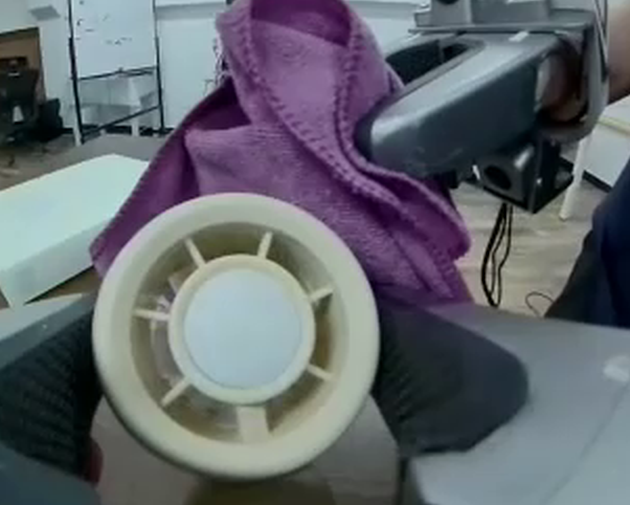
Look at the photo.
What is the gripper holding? The near gripper is holding a round, cream-coloured object with spokes around a pale centre.
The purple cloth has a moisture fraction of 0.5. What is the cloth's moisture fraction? It is 0.5.
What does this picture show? A gripper's dark fingers hold a round cream-coloured object with spokes, while another gripper behind it holds a purple cloth in a room with a whiteboard.
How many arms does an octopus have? An octopus has eight arms.
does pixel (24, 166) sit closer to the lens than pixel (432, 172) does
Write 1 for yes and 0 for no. 0
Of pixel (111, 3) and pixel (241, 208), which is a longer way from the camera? pixel (111, 3)
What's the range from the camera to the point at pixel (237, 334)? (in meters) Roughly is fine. 0.07 meters
